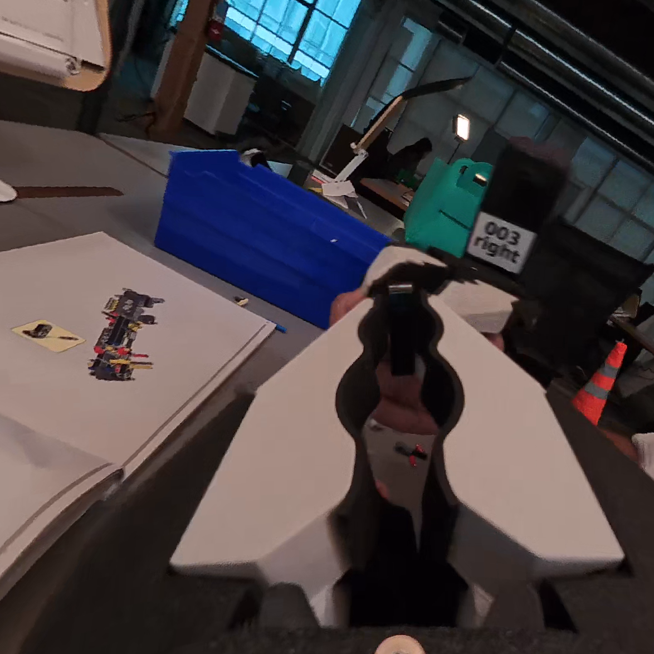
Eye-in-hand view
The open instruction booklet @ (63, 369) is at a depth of 31.4 centimetres.
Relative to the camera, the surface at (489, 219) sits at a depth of 28.3 centimetres.
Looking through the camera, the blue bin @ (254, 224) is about 50.9 centimetres away.
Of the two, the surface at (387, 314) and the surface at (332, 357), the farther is the surface at (387, 314).
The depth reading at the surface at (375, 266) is 19.2 centimetres.
